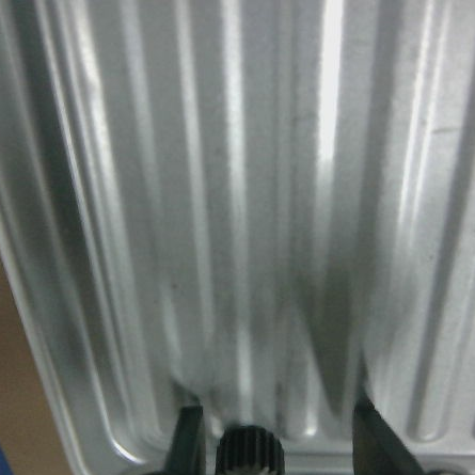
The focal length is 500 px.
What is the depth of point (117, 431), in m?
0.161
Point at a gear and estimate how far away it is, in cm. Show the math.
Location: (250, 459)
Endpoints: (216, 462), (283, 462)
Span in pixels = 283 - 216 = 67 px
Actual span ~ 2.1 cm
Distance = focal length * actual span / span in pixels = 500 * 2.1 / 67 = 15.7 cm
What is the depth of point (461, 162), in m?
0.112
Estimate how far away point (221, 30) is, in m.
0.100
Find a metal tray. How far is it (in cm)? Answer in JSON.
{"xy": [244, 196], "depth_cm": 11.9}
